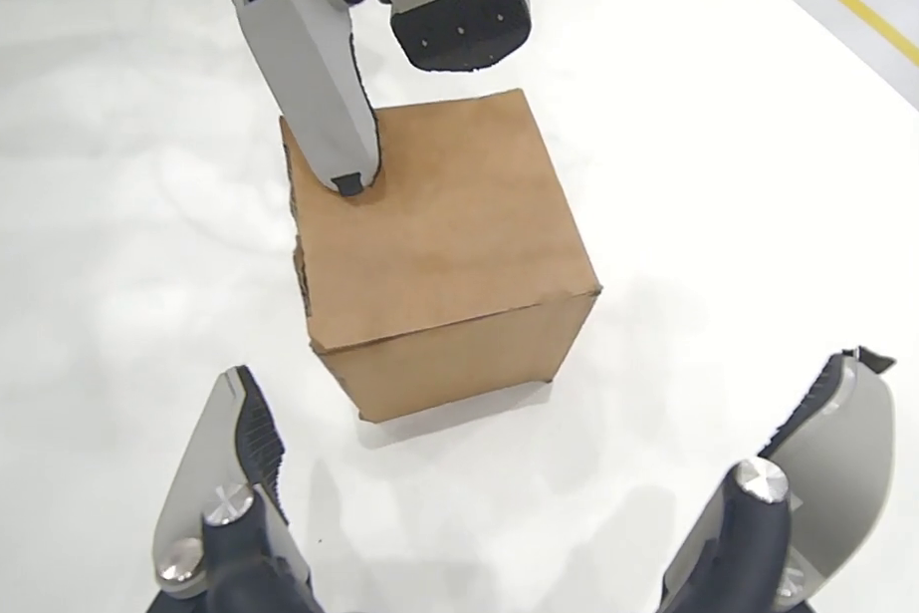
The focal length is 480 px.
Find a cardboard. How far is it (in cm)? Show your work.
Location: (453, 281)
Endpoints: (297, 278), (574, 222)
Span in pixels = sqrt((574 - 297)**2 + (278 - 222)**2) = 283 px
True span ~ 8.1 cm
Depth = focal length * true span / span in pixels = 480 * 8.1 / 283 = 13.7 cm
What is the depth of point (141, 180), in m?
0.239
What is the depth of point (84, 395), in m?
0.199
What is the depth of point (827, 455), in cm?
7.5
